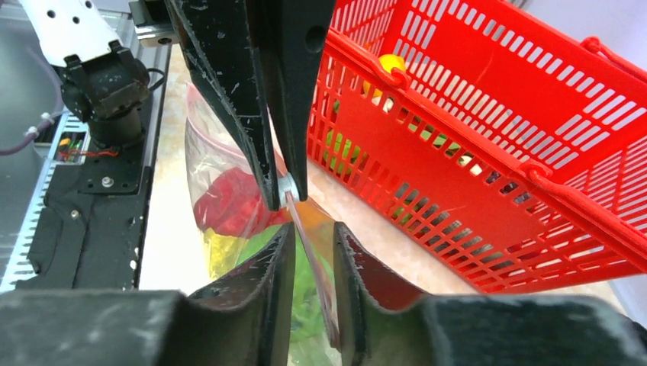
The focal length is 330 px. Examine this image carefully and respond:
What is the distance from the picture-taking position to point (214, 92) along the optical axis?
0.488 feet

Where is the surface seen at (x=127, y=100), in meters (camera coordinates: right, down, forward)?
(-0.236, -0.102, 0.393)

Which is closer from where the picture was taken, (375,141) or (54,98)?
(375,141)

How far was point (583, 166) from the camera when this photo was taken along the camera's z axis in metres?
0.519

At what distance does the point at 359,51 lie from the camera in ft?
1.033

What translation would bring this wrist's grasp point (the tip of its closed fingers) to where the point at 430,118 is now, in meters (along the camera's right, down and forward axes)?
(0.104, -0.083, 0.159)

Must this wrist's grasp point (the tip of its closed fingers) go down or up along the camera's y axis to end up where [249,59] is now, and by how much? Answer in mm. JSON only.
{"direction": "up", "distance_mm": 62}

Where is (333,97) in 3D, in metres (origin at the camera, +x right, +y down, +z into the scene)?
(0.012, -0.104, 0.395)

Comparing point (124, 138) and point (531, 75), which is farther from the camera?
point (531, 75)

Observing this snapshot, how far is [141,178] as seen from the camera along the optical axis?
1.497 feet

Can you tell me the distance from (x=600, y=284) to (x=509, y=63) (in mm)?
390

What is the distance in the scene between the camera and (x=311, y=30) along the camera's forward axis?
0.359 feet

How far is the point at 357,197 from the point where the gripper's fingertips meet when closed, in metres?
0.375

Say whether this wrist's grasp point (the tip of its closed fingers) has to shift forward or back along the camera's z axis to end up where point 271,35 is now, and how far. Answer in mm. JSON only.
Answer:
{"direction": "back", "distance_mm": 40}

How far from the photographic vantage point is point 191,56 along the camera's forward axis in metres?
0.138

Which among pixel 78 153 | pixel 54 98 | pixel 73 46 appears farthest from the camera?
pixel 54 98

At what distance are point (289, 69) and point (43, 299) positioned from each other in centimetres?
9.8

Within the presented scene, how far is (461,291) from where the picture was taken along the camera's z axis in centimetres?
47.1

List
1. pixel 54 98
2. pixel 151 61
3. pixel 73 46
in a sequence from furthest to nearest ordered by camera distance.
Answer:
pixel 151 61, pixel 54 98, pixel 73 46

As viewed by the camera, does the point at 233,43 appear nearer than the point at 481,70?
Yes

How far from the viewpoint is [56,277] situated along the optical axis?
361 mm

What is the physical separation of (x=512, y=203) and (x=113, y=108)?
0.453 m

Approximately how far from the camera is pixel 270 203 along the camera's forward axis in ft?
0.503

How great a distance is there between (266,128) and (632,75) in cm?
54.9

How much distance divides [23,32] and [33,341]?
755mm

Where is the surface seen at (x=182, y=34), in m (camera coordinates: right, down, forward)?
(-0.053, -0.057, 0.123)

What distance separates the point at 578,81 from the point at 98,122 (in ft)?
2.164
